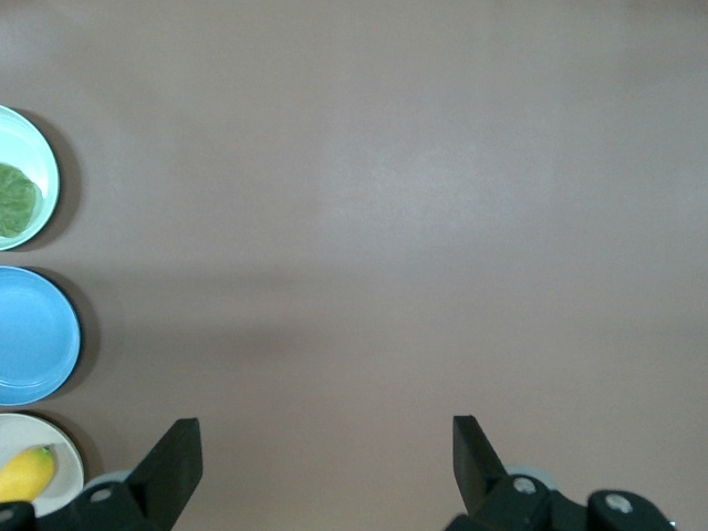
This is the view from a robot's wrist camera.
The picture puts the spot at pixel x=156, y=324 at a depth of 621 millimeters.
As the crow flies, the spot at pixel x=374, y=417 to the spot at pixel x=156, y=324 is 350 millimeters.
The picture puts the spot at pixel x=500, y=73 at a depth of 597 millimeters.
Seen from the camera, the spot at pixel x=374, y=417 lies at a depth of 643 millimeters.
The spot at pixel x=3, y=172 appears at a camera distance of 583 millimeters.
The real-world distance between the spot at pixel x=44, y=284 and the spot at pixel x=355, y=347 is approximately 446 millimeters.
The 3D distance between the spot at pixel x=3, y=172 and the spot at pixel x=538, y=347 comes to 800 millimeters.
